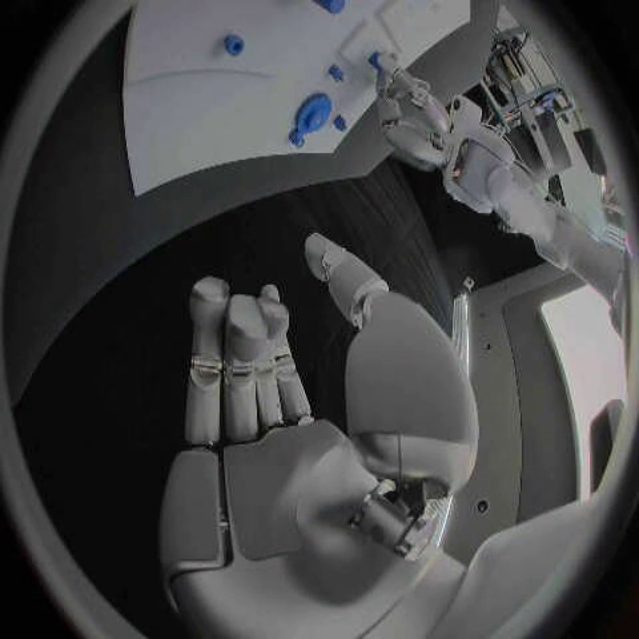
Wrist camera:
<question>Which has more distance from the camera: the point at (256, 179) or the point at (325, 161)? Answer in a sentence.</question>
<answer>The point at (325, 161) is more distant.</answer>
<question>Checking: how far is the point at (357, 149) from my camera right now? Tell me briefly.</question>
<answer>Roughly 0.430 m from the viewpoint.</answer>
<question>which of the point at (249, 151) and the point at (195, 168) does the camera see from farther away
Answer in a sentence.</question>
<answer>The point at (249, 151) sits farther back.</answer>
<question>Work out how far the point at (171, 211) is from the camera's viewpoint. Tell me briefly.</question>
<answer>Roughly 0.186 m from the viewpoint.</answer>
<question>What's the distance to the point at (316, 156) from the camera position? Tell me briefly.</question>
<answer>0.343 m or so.</answer>
